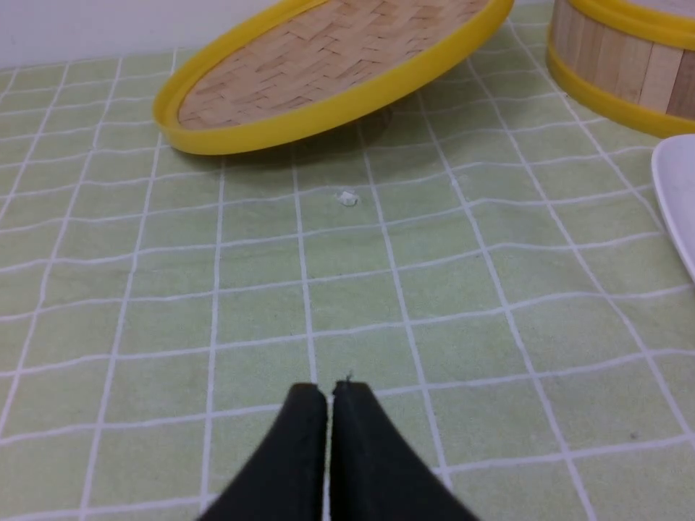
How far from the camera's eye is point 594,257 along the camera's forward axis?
344mm

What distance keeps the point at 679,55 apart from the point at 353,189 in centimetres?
20.0

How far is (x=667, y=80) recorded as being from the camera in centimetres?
39.9

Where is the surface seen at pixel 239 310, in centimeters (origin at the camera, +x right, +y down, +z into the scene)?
(-5.5, 2.5, 33.2)

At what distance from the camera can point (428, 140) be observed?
440 millimetres

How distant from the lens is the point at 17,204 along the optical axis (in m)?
0.413

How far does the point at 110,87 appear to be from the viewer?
533 millimetres

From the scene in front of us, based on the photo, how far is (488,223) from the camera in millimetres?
369

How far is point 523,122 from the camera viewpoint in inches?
17.60

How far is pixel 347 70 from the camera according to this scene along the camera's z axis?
475mm

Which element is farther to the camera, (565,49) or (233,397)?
(565,49)

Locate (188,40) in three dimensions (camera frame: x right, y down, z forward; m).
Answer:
(-0.143, -0.197, 0.585)

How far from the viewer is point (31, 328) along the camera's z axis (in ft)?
1.079

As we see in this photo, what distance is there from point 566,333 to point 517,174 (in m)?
0.130

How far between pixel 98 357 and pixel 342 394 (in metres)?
0.238

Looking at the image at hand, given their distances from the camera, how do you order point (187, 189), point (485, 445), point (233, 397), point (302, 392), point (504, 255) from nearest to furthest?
1. point (302, 392)
2. point (485, 445)
3. point (233, 397)
4. point (504, 255)
5. point (187, 189)

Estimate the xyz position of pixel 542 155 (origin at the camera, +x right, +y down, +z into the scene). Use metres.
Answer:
(0.122, -0.066, 0.418)

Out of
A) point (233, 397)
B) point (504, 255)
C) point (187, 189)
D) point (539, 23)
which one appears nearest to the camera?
point (233, 397)

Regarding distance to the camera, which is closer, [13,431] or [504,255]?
[13,431]

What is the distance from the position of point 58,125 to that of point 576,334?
39.9 cm

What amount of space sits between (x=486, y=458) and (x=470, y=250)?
12.5 cm

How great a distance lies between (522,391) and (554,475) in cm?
4.0

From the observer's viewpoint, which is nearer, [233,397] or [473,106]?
[233,397]
